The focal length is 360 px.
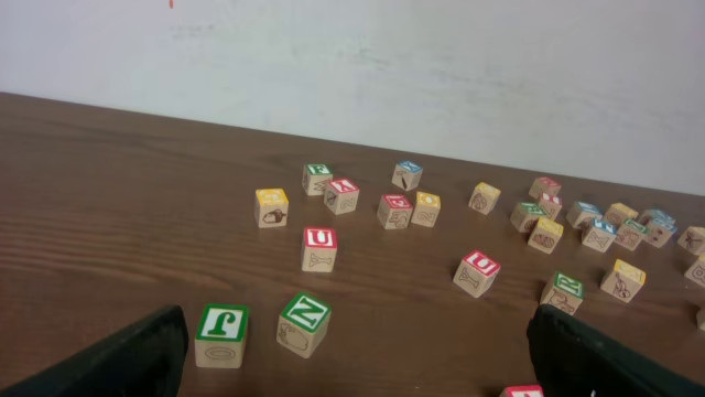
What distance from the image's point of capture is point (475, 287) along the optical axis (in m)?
0.350

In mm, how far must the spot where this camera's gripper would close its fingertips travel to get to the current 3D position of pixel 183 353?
46

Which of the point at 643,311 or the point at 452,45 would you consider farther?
the point at 452,45

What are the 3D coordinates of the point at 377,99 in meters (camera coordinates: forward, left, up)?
(0.590, -0.037, 0.164)

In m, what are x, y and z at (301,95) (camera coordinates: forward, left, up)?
(0.577, 0.087, 0.167)

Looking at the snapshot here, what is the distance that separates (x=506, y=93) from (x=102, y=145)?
61.0 centimetres

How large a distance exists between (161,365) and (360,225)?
34.0 centimetres

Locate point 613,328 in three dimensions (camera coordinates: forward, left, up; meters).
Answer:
(0.357, -0.260, -0.130)

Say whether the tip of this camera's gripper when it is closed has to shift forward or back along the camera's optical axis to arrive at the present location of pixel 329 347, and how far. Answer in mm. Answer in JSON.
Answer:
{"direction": "forward", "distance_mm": 182}

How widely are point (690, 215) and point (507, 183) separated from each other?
360 millimetres

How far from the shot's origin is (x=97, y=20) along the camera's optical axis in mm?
499

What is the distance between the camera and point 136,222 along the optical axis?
1.159 ft

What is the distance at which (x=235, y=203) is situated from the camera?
1.350ft

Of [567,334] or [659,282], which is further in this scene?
[659,282]

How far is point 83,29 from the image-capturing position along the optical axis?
1.650ft

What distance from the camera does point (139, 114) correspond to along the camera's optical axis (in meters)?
0.565

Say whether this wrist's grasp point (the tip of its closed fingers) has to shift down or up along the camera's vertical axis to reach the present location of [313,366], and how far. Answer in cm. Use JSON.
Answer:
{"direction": "down", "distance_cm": 8.9}

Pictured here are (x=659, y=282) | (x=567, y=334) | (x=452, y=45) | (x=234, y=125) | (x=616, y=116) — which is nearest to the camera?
(x=567, y=334)

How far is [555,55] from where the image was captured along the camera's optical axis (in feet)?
1.882

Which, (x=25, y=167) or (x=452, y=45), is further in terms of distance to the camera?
(x=452, y=45)

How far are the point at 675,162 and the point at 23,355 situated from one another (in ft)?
3.249

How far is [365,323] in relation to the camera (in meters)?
0.303

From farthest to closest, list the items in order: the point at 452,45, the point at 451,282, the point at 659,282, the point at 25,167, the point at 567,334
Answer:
the point at 452,45 → the point at 659,282 → the point at 25,167 → the point at 451,282 → the point at 567,334

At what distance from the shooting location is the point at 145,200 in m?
0.386

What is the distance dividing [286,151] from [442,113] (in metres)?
0.271

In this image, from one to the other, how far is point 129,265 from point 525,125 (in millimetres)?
626

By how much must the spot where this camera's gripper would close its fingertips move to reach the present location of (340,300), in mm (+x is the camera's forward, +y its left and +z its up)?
(224, 12, -56)
